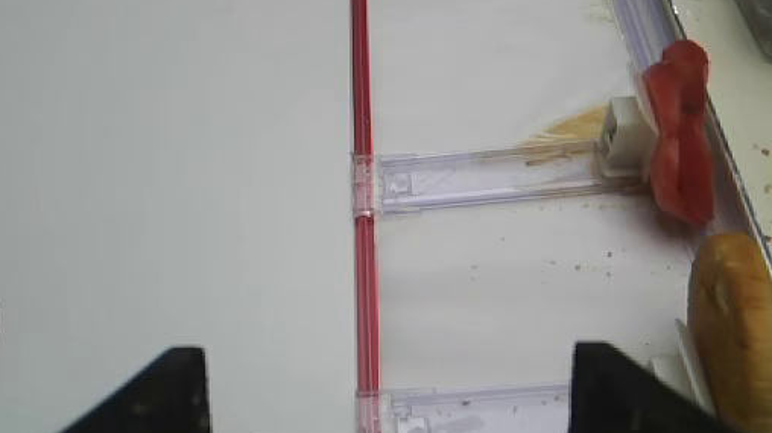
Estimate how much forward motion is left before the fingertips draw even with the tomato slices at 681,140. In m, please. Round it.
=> 0.23 m.
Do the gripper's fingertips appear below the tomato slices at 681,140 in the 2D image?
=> Yes.
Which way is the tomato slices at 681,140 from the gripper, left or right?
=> Right.
